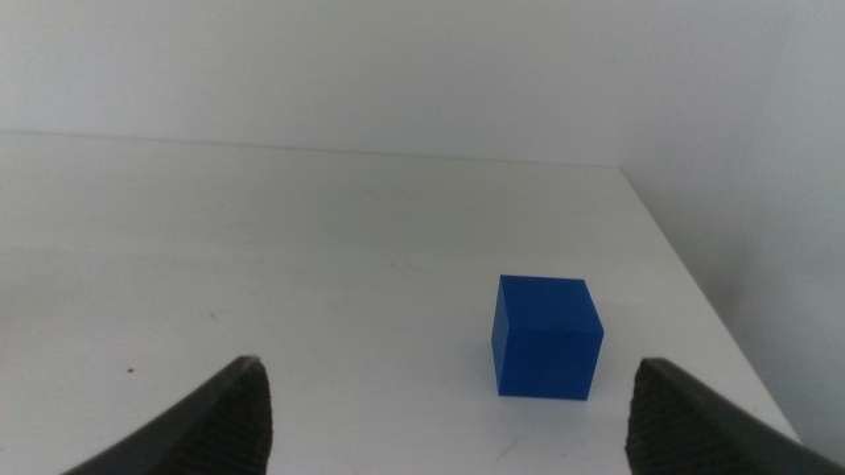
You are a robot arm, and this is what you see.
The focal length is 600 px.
[request] Is the blue cube on the gripper's right or left side?
[reply] To grasp the blue cube, the jaws have to slide right.
[request] How far forward along the gripper's axis does the blue cube sit relative to the gripper's fingertips?
[reply] Depth-wise, along the approach, the blue cube lies in front of the fingers by 17.9 cm.
